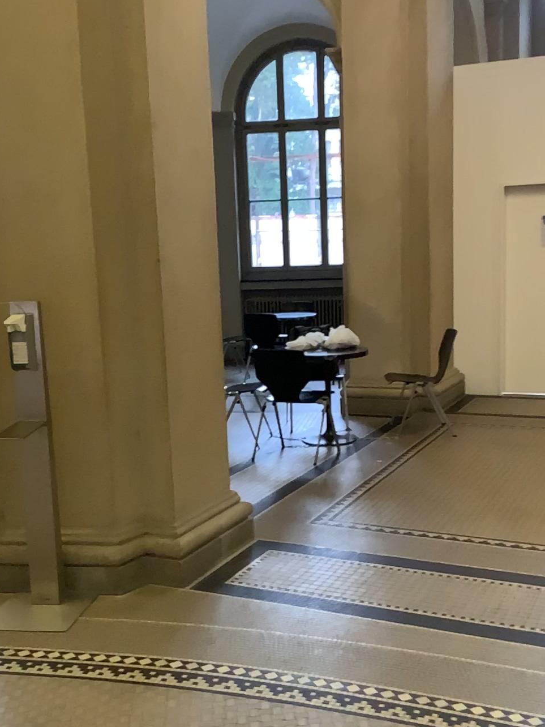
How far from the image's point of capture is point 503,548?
4.40 metres

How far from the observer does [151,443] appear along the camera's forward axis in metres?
4.18

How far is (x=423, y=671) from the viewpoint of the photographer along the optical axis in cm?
321

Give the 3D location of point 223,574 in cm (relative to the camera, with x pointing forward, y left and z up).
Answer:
(425, 23, -100)

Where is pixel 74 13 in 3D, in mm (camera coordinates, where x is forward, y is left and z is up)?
(3908, 844, 1491)

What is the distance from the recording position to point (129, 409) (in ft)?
13.6

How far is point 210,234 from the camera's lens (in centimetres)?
447

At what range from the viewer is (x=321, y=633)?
3.57 meters

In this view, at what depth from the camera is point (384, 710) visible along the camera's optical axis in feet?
9.71

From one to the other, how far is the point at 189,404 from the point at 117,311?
0.58 meters

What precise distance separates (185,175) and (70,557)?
72.5 inches

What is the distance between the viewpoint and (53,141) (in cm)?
394

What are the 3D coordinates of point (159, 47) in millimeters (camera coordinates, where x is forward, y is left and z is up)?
(4107, 507, 1418)

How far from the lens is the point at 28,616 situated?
3828mm
